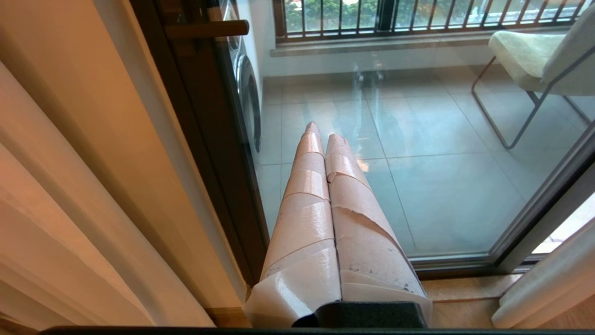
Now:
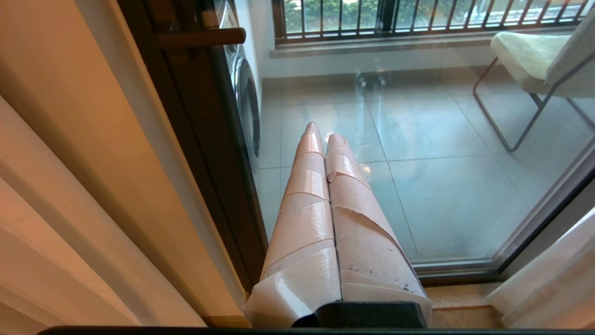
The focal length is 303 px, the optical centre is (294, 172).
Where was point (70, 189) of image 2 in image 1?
[81, 176]
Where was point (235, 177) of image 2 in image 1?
[237, 169]
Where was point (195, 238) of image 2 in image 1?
[199, 228]
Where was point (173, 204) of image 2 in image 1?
[178, 194]
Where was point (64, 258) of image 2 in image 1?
[74, 243]
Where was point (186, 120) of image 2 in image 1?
[191, 112]
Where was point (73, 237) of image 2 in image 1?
[83, 223]
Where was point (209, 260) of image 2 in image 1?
[212, 250]
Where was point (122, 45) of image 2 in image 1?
[131, 38]
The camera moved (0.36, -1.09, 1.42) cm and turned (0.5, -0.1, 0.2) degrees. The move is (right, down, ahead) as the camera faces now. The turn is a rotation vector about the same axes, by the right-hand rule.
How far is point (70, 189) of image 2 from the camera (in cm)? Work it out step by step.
Same point in image 1: (81, 176)
Lens distortion: small
Without the rotation = (81, 176) rotated by (-0.5, 0.1, -0.2) degrees = (82, 179)
Parallax in x = 82 - 70 = 12 px
Pixels from centre = 82 - 294 = -212 px
Depth = (focal length * move right - pixels from centre * move ahead) / parallax = (303 * 0.36 - (-212) * 1.42) / 12 = (109.08 - (-301.04)) / 12 = 410.12 / 12 = 34.2 cm
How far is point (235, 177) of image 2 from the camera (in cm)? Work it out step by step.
Same point in image 1: (237, 169)
Lens distortion: small
Without the rotation = (237, 169) rotated by (-0.5, 0.1, -0.2) degrees = (238, 172)
Parallax in y = 172 - 177 = -5 px, too small to triangulate
Estimated depth ≈ 58.7 cm
